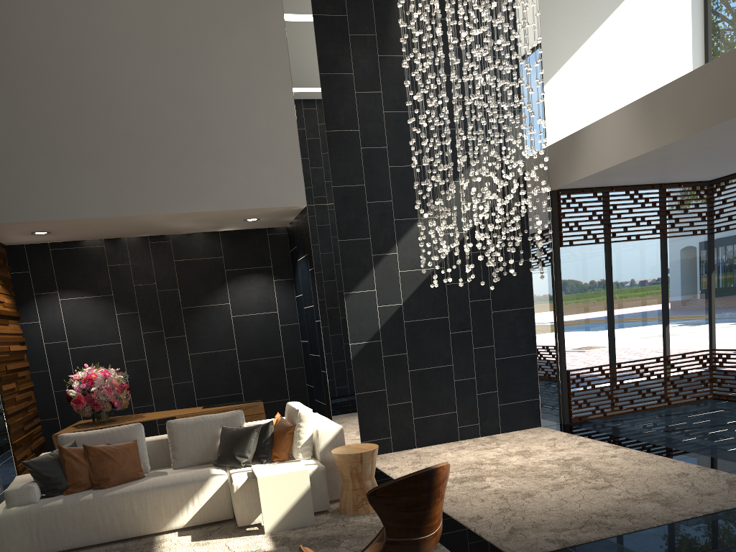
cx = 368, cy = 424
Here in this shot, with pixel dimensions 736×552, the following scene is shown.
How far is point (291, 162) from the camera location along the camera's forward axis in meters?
6.44

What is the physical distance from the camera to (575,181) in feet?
22.5

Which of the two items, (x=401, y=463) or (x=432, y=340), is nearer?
(x=401, y=463)

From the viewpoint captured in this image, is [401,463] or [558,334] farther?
[558,334]

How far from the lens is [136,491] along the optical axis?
4.96 m

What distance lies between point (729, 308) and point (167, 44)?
717 centimetres

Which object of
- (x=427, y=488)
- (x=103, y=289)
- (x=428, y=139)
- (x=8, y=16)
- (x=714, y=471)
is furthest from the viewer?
(x=103, y=289)

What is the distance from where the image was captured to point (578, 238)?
24.6 ft

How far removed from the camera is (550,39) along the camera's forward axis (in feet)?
23.2

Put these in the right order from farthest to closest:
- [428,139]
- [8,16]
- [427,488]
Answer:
1. [428,139]
2. [8,16]
3. [427,488]

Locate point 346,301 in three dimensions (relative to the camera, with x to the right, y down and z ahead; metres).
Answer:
(-0.24, -1.35, 6.80)

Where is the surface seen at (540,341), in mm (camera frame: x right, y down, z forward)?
(2106, -1022, 7551)

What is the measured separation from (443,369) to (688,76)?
3548 millimetres

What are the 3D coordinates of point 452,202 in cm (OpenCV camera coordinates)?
(74, -196, 546)

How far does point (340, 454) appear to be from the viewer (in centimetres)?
499

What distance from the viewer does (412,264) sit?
274 inches

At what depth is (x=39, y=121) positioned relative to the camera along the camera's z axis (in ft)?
18.8

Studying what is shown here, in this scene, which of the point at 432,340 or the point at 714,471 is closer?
the point at 714,471

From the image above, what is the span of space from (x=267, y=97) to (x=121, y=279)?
2.68 metres

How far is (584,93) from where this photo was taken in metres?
7.28

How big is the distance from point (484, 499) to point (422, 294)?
2894 millimetres

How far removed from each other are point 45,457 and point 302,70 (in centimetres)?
455

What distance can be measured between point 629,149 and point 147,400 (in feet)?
19.5
